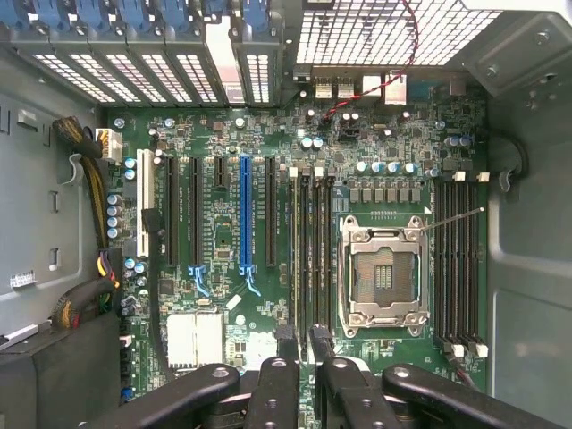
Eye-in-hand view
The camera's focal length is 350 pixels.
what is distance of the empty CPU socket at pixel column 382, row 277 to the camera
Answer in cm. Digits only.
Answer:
29.7
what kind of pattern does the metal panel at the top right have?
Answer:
it has a grid of small holes with bright light showing through.
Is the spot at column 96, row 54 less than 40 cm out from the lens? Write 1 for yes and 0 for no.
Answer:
1
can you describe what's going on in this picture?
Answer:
it's a view down into an open computer case with a green circuit board full of slots, connectors and small components. dark gripper fingers reach in from the bottom edge, and some bundled cables run along the left side.
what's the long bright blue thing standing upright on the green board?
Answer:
an expansion card slot
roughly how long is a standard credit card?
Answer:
about 8.6 centimetres
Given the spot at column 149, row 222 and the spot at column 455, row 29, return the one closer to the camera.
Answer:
spot at column 455, row 29
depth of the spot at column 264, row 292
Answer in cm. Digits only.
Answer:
29.6
